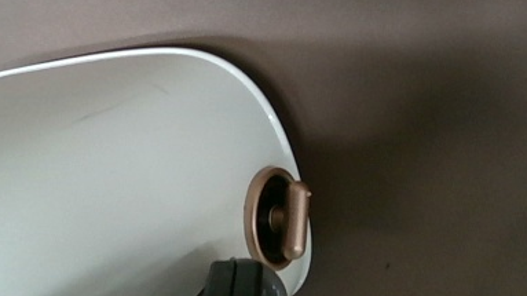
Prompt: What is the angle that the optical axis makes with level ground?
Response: approximately 52 degrees

